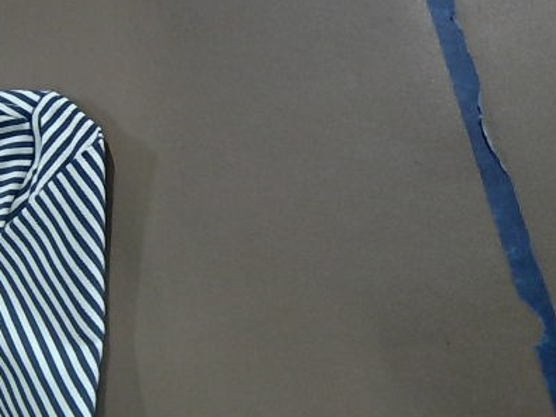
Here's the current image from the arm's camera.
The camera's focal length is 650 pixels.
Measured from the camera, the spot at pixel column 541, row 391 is 238mm away.
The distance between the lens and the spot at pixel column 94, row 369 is 281mm.
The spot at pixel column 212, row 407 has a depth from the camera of 270mm.
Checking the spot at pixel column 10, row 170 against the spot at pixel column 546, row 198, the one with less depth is the spot at pixel column 546, row 198.
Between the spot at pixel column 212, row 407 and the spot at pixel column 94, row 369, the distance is 56mm.
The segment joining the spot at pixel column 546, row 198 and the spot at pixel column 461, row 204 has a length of 30mm.
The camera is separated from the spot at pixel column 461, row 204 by 256mm.
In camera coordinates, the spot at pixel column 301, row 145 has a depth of 277mm.
